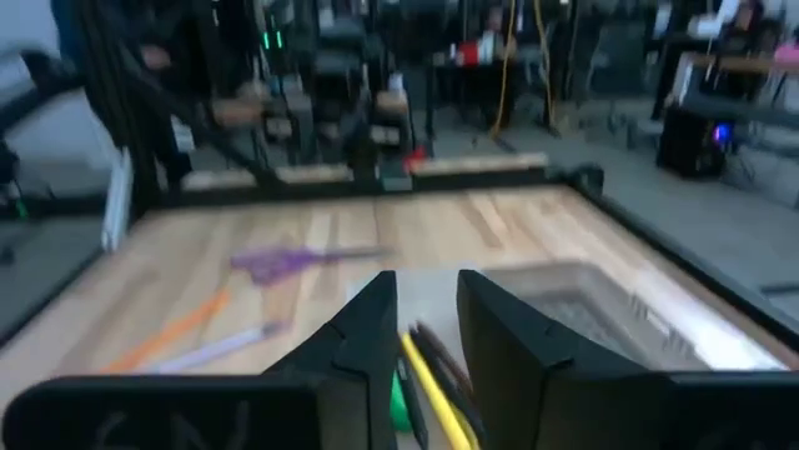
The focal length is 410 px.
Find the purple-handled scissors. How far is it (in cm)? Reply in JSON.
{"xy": [270, 264], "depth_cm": 53.0}
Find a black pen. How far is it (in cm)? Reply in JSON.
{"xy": [408, 386], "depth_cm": 32.4}
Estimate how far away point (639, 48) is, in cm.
419.7
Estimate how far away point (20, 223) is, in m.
0.687
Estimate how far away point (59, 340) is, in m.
0.414
